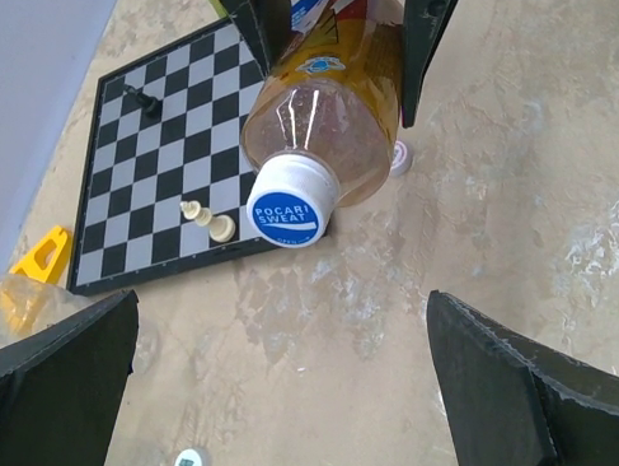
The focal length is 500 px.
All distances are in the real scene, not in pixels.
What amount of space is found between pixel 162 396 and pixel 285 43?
0.342 m

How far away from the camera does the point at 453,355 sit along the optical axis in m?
0.124

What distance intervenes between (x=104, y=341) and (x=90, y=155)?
0.550m

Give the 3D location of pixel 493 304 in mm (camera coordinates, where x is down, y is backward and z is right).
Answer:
(52, -362, 134)

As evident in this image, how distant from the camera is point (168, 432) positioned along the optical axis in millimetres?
446

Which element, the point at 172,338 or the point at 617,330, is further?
the point at 172,338

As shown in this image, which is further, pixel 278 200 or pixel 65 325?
pixel 278 200

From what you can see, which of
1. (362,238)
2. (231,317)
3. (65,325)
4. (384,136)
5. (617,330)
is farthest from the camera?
(231,317)

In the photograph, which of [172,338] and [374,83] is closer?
[374,83]

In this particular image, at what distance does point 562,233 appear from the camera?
0.358 metres

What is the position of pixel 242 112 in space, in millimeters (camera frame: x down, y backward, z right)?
(-126, -517, -71)

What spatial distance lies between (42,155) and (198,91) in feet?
0.992

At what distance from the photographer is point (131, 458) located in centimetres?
45.1

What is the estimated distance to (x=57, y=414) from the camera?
10.1cm

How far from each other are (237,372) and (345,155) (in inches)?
11.72

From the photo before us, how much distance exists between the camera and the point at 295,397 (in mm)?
404

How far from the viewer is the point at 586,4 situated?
0.411m

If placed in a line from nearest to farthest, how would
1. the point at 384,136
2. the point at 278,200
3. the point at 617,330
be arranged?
1. the point at 278,200
2. the point at 384,136
3. the point at 617,330

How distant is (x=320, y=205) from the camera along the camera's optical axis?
6.79 inches

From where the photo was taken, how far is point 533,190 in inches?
14.86

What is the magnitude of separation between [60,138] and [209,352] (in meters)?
0.439

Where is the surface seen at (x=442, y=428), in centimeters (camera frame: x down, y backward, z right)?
(13.6, -34.8, 9.3)

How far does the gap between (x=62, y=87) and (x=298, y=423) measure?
2.016ft
